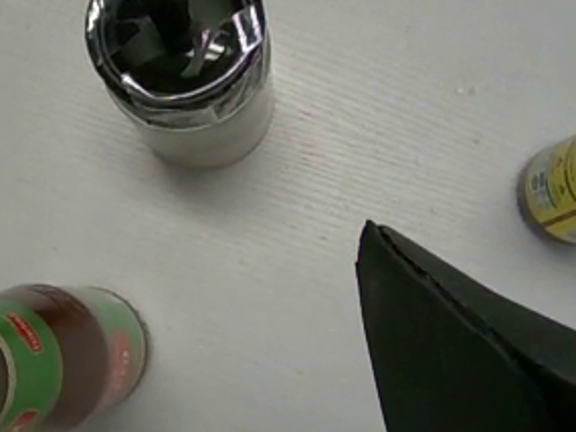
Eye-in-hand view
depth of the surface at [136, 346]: 0.323 m
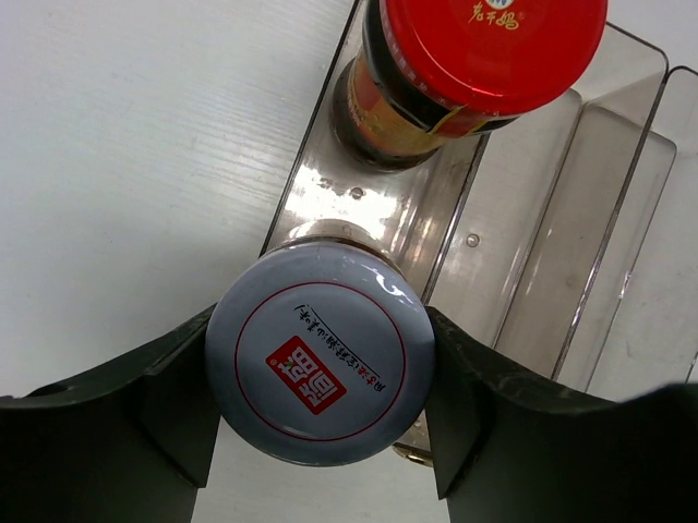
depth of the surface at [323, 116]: 0.247 m
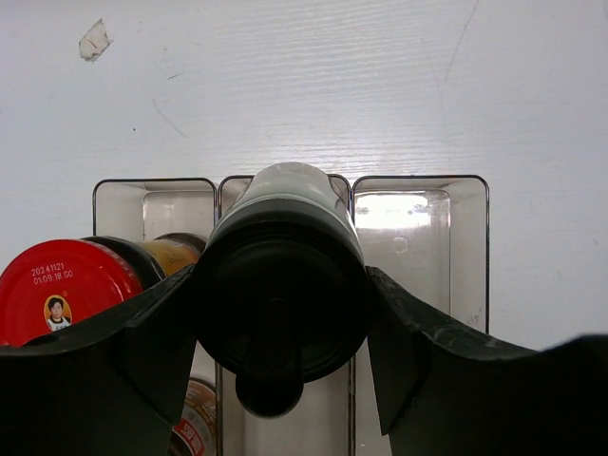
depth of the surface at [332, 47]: 0.274 m
